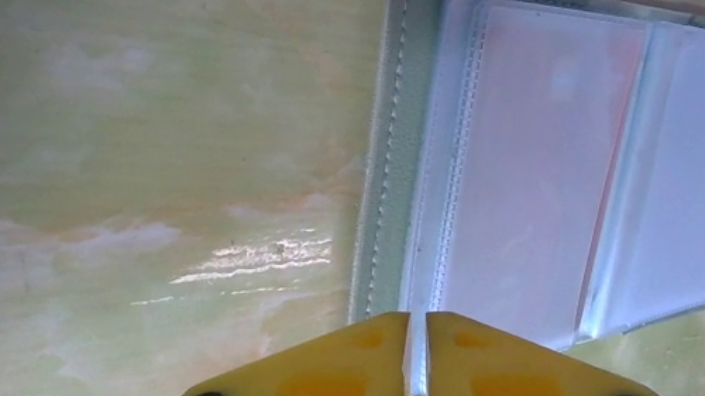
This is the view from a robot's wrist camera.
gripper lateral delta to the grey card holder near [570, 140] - right: 4 cm
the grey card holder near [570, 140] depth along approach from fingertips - 5 cm
